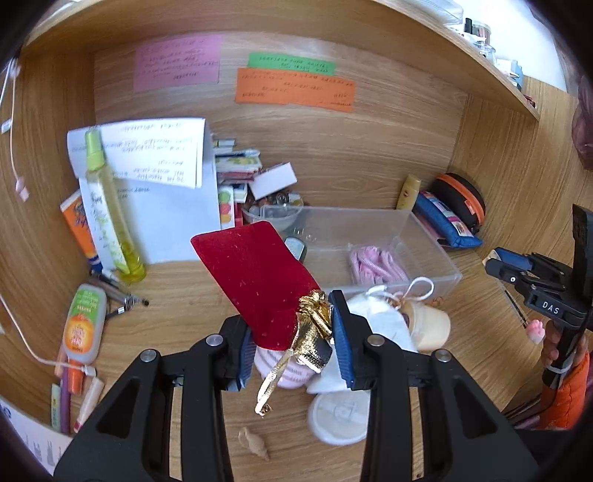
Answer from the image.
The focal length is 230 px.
<question>distance camera the surface at <144, 304></question>
<answer>24.4 cm</answer>
<question>Which of these two is further from the camera: the surface at <344, 174>, the surface at <124, 196>?</question>
<answer>The surface at <344, 174></answer>
<question>I'm trying to figure out how much farther back the worktop @ <178, 293> is than the surface at <280, 382>. Any idea?</question>
<answer>10.5 cm</answer>
<question>Tell me the distance from the viewpoint to the surface at <138, 320>.</question>
<answer>22.6 cm</answer>
<question>If you measured from the camera, would the surface at <305, 108> or the surface at <116, 219> be closer?</question>
<answer>The surface at <116, 219></answer>
